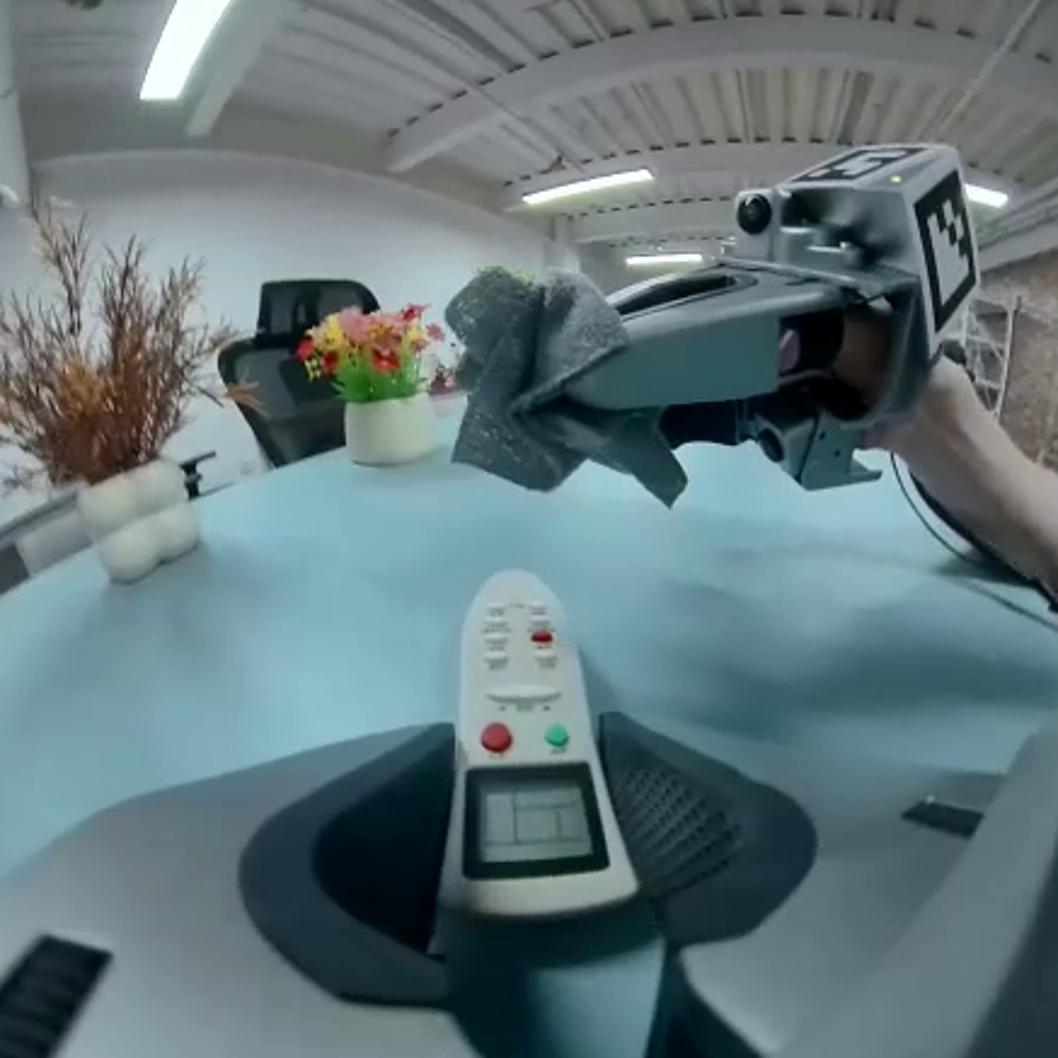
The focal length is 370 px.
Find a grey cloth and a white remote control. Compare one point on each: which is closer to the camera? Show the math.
Grey cloth: pixel (529, 332), depth ≈ 10.2 cm
White remote control: pixel (536, 846), depth ≈ 8.0 cm
Depths: 8.0 < 10.2
Closer: white remote control
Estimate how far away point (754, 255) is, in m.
0.119
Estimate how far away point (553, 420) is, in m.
0.111
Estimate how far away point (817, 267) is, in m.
0.093
